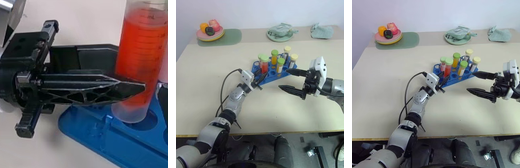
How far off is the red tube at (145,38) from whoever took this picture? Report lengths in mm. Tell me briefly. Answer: Looking through the camera, the red tube at (145,38) is about 207 millimetres away.
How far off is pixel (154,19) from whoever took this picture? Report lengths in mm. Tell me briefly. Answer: Looking through the camera, pixel (154,19) is about 199 millimetres away.
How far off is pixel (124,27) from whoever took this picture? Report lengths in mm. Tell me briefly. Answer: Looking through the camera, pixel (124,27) is about 214 millimetres away.
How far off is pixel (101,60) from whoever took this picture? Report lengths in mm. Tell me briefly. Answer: Looking through the camera, pixel (101,60) is about 266 millimetres away.
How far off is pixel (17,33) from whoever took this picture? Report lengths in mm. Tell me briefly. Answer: Looking through the camera, pixel (17,33) is about 252 millimetres away.
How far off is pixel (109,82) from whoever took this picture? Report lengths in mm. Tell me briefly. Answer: Looking through the camera, pixel (109,82) is about 215 millimetres away.
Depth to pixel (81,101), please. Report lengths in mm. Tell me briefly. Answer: In camera coordinates, pixel (81,101) has a depth of 227 millimetres.
